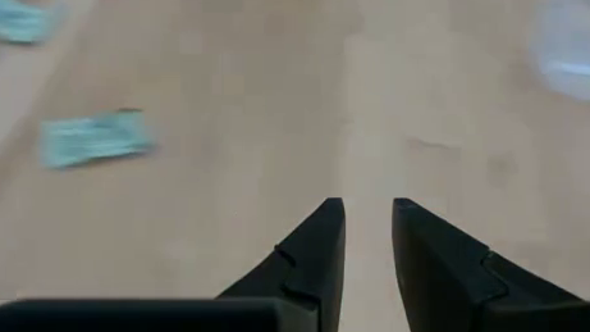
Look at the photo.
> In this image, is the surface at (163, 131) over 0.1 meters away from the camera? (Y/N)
Y
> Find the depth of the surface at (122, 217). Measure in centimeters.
Depth: 23.1 centimeters.
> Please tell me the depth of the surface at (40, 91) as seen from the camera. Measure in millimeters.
Around 270 millimeters.
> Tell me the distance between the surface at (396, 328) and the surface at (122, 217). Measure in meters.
Estimated: 0.156 meters.
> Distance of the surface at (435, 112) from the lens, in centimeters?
Close to 29.6 centimeters.
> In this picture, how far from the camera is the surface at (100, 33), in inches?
Looks like 11.9 inches.
